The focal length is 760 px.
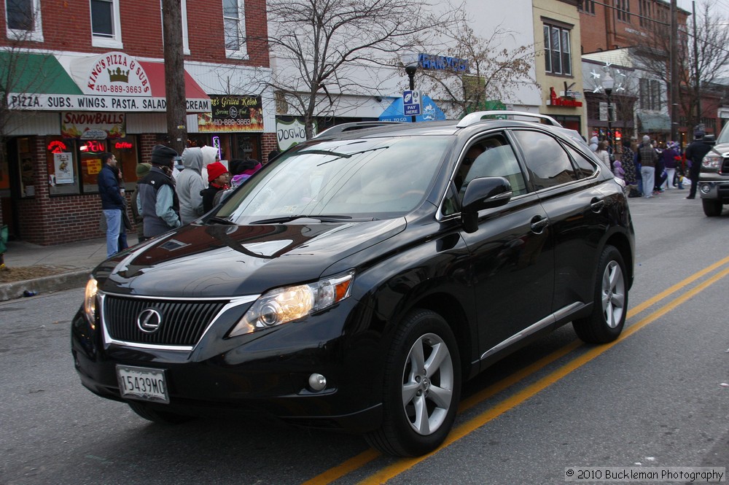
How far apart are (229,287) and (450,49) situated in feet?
74.1

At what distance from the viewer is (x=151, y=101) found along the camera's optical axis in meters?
16.5

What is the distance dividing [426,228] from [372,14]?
13812mm

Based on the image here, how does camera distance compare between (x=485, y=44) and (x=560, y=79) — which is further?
(x=560, y=79)

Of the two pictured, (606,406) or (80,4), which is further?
(80,4)

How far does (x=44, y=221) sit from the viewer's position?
16.0 metres

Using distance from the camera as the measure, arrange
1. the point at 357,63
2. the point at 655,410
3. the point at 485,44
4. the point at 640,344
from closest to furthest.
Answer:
the point at 655,410 → the point at 640,344 → the point at 357,63 → the point at 485,44

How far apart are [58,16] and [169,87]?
12.7 ft

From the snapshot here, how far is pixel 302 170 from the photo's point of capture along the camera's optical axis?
201 inches

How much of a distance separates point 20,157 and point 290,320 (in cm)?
1486

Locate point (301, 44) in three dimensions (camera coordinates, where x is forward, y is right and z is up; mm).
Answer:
(20797, -1732, 5447)

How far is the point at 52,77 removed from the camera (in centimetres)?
1496

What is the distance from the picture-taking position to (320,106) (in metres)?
22.2

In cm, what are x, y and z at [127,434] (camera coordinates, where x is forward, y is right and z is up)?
(455, -142, -115)

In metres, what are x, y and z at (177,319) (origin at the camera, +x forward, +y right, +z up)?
(3.55, -0.88, -0.36)

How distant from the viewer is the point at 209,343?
3434 mm

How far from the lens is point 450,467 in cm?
382

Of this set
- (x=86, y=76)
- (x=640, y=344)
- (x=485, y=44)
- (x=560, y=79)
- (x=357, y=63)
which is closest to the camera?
(x=640, y=344)

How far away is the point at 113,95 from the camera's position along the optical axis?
15.6 metres

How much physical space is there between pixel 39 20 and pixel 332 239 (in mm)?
14152

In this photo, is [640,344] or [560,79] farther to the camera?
[560,79]

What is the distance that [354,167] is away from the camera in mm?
4855

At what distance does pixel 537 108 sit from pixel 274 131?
1658 centimetres
